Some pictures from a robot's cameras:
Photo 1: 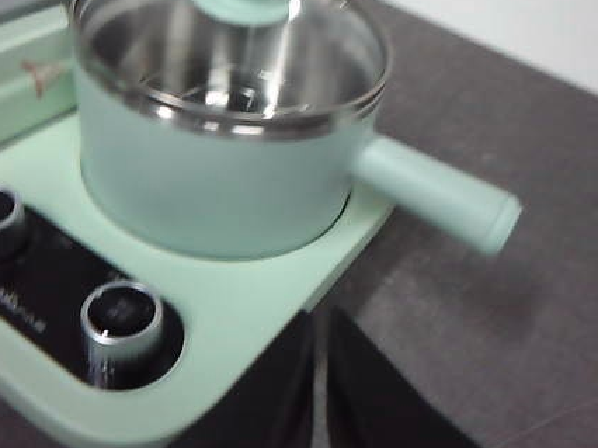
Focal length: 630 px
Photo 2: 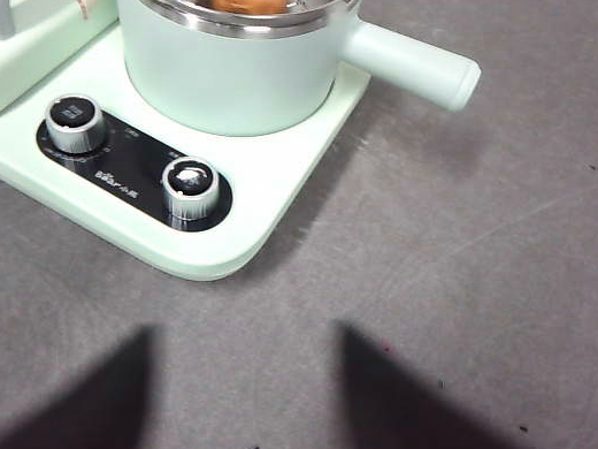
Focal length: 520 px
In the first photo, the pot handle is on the right.
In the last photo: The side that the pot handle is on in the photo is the right.
